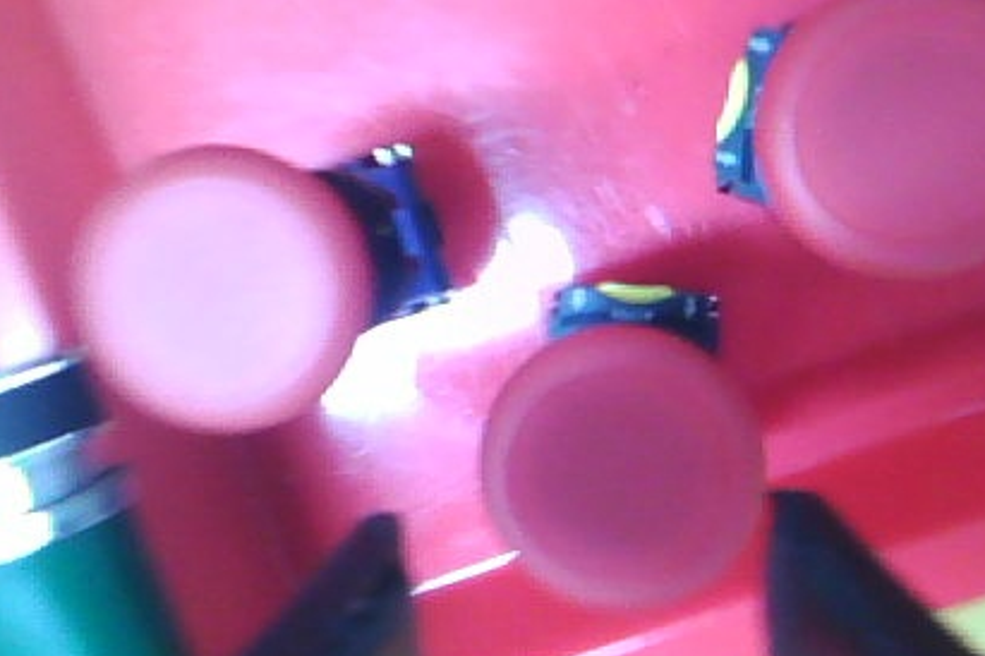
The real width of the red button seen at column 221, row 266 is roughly 3.8 cm.
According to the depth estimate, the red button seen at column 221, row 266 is 15.4 cm from the camera.
